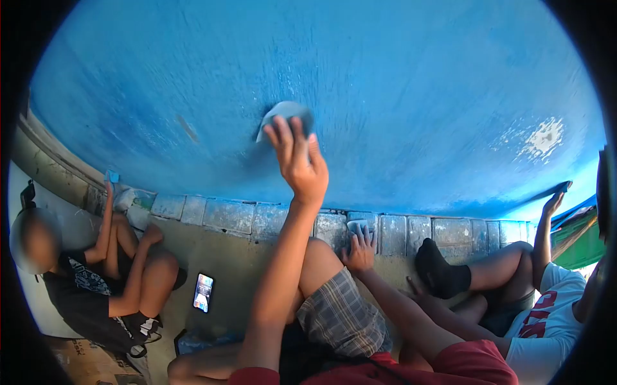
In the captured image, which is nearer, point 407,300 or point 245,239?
point 407,300

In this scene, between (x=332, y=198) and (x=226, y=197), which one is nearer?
(x=332, y=198)

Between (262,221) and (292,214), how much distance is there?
0.350m

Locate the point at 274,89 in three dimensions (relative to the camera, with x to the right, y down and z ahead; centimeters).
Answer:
(-4.7, -13.9, 22.7)

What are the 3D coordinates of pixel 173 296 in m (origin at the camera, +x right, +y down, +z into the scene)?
(-0.524, 0.386, 0.545)

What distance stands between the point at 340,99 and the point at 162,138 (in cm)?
38.8

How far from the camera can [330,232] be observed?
0.637 m

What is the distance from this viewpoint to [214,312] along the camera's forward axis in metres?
0.537

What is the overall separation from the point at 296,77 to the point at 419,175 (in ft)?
1.086

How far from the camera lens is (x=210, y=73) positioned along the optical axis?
19.5 cm

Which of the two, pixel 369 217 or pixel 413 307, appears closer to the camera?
pixel 413 307

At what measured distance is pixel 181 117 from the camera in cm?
27.7

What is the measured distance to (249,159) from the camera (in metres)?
0.407

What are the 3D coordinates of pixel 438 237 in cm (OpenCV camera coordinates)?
(47.0, 15.4, 60.3)

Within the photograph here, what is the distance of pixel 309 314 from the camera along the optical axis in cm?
43.5

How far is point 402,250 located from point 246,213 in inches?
22.00

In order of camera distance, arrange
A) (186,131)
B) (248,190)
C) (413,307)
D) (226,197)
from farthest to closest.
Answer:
(226,197) → (248,190) → (413,307) → (186,131)

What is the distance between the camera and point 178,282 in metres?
0.570

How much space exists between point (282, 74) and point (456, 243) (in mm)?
780

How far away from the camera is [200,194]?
0.686 metres

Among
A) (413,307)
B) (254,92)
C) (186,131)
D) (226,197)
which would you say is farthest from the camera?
(226,197)

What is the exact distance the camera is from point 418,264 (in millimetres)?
559

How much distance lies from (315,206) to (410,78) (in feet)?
0.807
